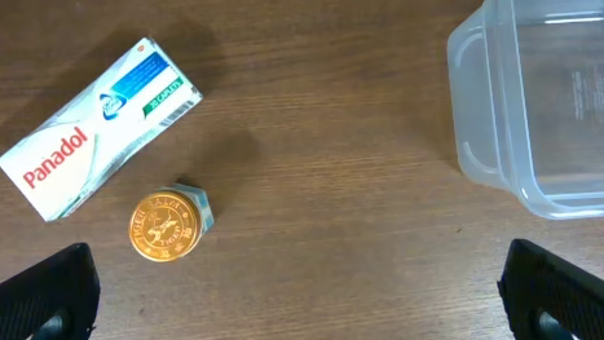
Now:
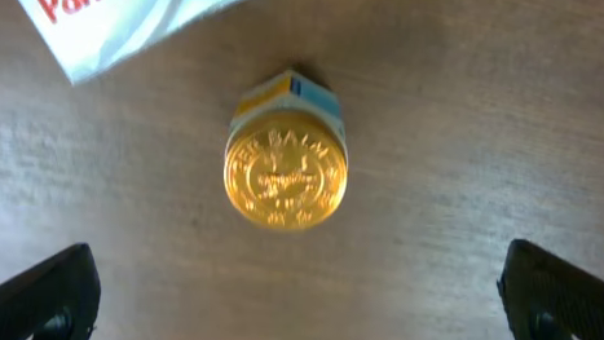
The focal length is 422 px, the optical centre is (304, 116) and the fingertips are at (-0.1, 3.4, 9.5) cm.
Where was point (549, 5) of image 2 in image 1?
[302, 104]
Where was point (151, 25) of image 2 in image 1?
[85, 174]
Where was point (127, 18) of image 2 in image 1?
[72, 174]
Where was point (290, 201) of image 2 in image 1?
[169, 240]
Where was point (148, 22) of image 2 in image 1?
[83, 173]
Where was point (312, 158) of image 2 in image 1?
[172, 210]
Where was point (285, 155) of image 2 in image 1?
[158, 213]
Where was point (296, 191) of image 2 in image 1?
[170, 233]
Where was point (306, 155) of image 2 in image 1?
[169, 209]
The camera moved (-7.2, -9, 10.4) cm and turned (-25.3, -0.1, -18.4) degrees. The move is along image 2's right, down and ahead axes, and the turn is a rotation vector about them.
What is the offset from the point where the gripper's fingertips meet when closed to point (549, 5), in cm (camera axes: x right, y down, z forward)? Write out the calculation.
Match in image 1: (302, 104)
Lens distortion: small
With the camera's turn undone = (302, 104) rotated by (25.3, 0.1, 18.4) degrees = (339, -95)
Disparity in x = 339 - 549 = -210 px
Pixels from centre = 339 - 304 = 35 px
Depth = (focal length · move right - pixels from centre · move ahead) / disparity = (422 · (-7.2) - 35 · 10.4) / (-210) = (-3038.4 - 364) / (-210) = -3402.4 / (-210) = 16.2 cm
Right of the camera = (x - centre x) · depth / focal length = (549 - 304) · 16.2 / 422 = 9.4 cm
Down from the camera = (y - centre y) · depth / focal length = (5 - 116) · 16.2 / 422 = -4.3 cm
From the fingertips = (right, down, depth) - fingertips = (9.4, -4.3, 16.2) - (-0.1, 3.4, 9.5) = (9.5, -7.7, 6.7) cm
Between the fingers? no
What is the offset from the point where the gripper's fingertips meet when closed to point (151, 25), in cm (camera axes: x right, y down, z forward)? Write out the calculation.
Match in image 1: (85, 174)
Lens distortion: small
With the camera's turn undone = (85, 174) rotated by (25.3, 0.1, 18.4) degrees = (93, -94)
Disparity in y = -94 - 25 = -119 px
Pixels from centre = -94 - 116 = -210 px
Depth = (focal length · move down - pixels from centre · move ahead) / disparity = (422 · (-9) - (-210) · 10.4) / (-119) = (-3798 - (-2184)) / (-119) = -1614 / (-119) = 13.6 cm
Right of the camera = (x - centre x) · depth / focal length = (151 - 304) · 13.6 / 422 = -4.9 cm
Down from the camera = (y - centre y) · depth / focal length = (25 - 116) · 13.6 / 422 = -2.9 cm
From the fingertips = (right, down, depth) - fingertips = (-4.9, -2.9, 13.6) - (-0.1, 3.4, 9.5) = (-4.8, -6.3, 4.1) cm
Between the fingers? no
